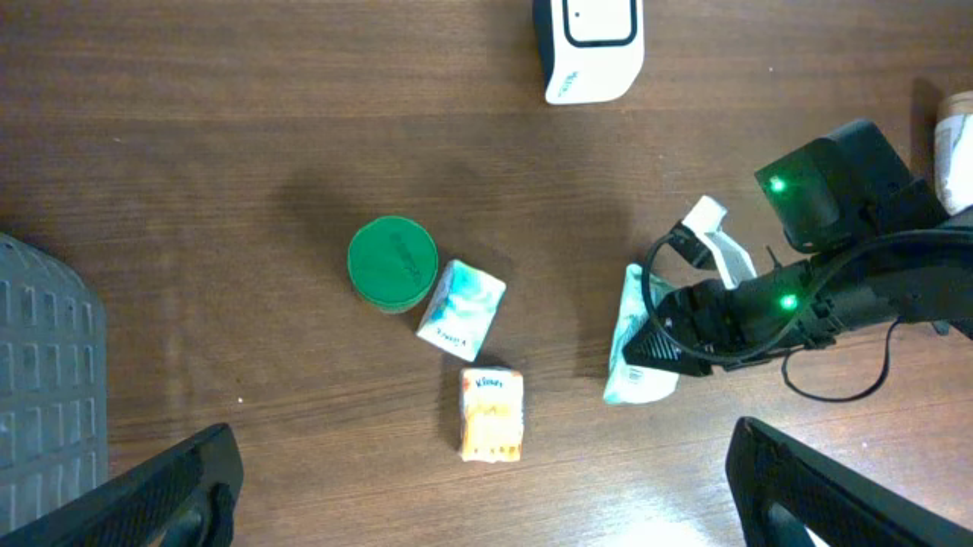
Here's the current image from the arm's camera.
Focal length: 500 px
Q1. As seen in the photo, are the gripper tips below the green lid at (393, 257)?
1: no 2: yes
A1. 2

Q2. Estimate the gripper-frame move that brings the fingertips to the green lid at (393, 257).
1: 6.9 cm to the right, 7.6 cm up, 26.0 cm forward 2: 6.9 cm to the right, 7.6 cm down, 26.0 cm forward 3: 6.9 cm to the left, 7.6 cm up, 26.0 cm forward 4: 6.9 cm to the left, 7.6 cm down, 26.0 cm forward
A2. 4

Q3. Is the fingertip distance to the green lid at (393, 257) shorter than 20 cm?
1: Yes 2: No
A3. 2

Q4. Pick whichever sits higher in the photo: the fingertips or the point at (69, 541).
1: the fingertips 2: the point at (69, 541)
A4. 1

